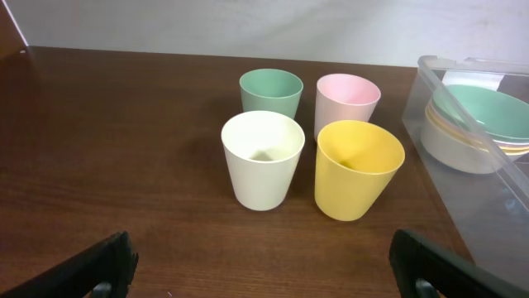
If grasping right here misses the pink plastic cup located at (348, 94), was the gripper too far to the left or right in the camera view?
=> left
Suppose the robot picks up the yellow plastic cup located at (360, 151), then the green cup located at (270, 86). Which way does its hand move between the picks, right or left?
=> left
In normalised coordinates running from -1 at the left edge to +1 at the right edge, is the yellow plastic cup located at (360, 151)'s horizontal coordinate positive or negative?
=> positive
In the camera image, which side of the pink plastic cup located at (348, 94), left or right, is the one farther from the gripper?
=> right
